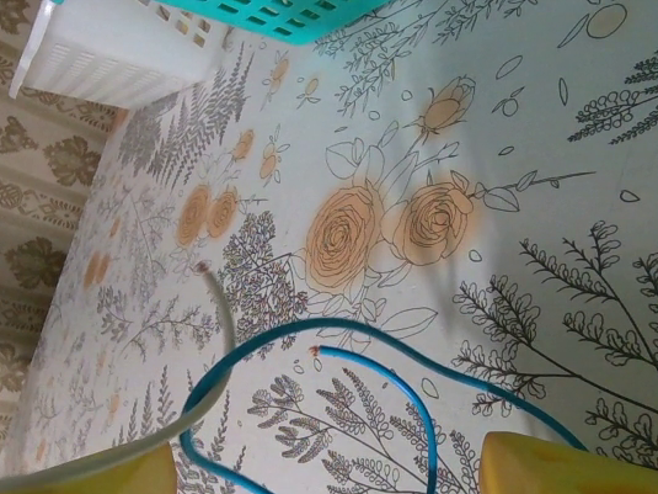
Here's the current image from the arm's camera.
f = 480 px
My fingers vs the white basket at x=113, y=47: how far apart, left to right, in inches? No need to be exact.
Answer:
5 in to the left
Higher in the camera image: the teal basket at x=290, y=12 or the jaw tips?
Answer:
the teal basket at x=290, y=12
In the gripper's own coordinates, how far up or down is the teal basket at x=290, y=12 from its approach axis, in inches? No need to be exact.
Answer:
3 in up
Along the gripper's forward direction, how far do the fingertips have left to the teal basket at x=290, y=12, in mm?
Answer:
157 mm
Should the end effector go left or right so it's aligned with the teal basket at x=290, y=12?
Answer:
left
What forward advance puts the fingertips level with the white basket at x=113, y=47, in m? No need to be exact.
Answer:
0.24 m
